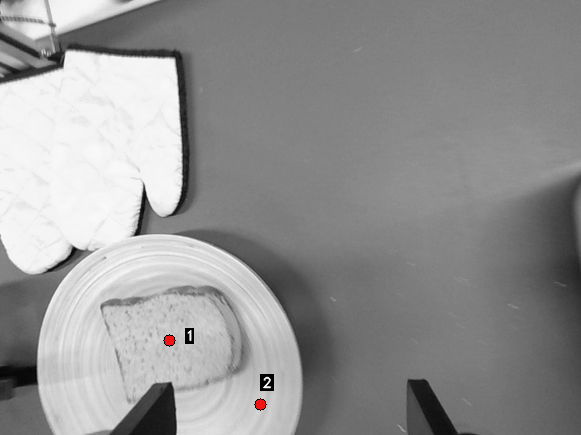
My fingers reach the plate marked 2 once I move 4.8 cm to the left, 14.0 cm down and 23.9 cm forward.
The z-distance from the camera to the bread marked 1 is 41.5 cm.
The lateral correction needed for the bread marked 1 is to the left.
